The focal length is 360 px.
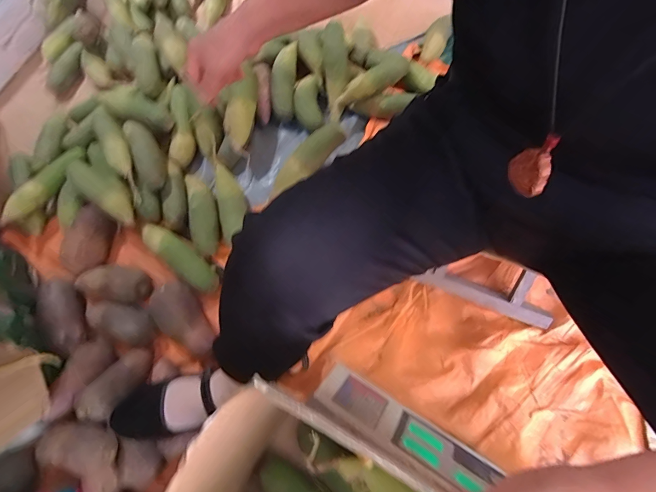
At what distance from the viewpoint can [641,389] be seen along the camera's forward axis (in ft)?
1.171

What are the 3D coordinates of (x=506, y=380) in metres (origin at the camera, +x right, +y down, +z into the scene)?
(0.305, 0.231, 0.621)

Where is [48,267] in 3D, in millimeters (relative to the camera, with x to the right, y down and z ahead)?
(-616, 48, 800)

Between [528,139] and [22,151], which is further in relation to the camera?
[22,151]

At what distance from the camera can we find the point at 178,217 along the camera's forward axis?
2.587 ft

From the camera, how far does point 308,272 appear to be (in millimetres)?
290

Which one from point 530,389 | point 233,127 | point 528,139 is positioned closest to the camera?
point 528,139

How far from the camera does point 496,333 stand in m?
0.645

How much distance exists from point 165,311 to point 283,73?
60.4 cm

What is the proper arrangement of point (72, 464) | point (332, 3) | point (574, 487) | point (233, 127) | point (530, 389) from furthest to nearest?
1. point (233, 127)
2. point (530, 389)
3. point (72, 464)
4. point (332, 3)
5. point (574, 487)

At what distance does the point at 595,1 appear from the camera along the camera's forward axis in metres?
0.193

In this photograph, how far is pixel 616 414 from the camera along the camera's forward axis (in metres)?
0.587

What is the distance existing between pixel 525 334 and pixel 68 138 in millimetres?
1078

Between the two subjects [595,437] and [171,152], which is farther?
[171,152]

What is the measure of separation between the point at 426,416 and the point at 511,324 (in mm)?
227

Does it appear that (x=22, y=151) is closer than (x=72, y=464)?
No

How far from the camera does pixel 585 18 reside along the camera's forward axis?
20.0cm

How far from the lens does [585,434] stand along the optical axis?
0.585 meters

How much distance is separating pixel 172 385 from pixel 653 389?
0.597 metres

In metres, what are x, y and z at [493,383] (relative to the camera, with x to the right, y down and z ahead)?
(0.280, 0.233, 0.616)

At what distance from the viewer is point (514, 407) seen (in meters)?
0.597

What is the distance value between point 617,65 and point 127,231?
0.802 meters

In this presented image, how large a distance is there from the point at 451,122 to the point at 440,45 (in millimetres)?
669
